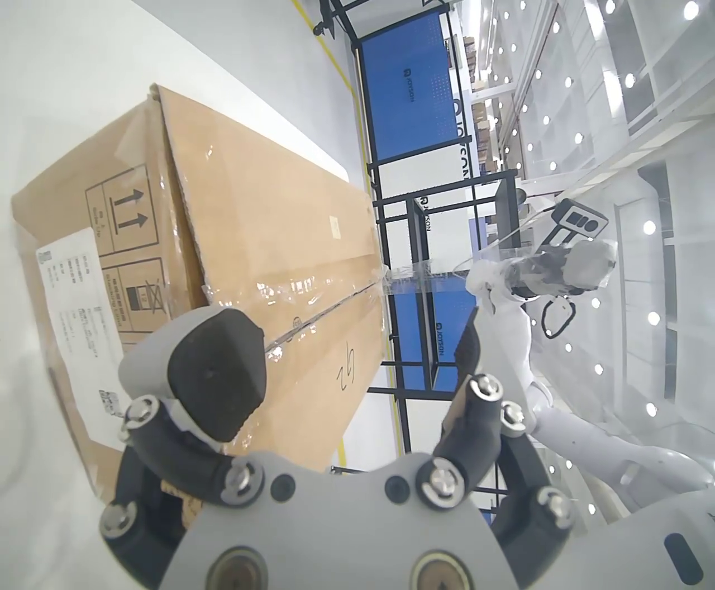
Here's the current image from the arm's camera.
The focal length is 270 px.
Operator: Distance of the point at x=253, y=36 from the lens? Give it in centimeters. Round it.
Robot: approximately 139 centimeters
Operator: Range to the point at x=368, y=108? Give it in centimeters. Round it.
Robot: approximately 305 centimeters
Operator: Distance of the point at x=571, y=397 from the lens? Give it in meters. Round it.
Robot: approximately 4.08 meters
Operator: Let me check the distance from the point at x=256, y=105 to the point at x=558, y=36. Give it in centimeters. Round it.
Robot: approximately 530 centimeters
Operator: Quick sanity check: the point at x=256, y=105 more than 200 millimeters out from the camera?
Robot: yes
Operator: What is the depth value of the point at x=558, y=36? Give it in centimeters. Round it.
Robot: approximately 320 centimeters
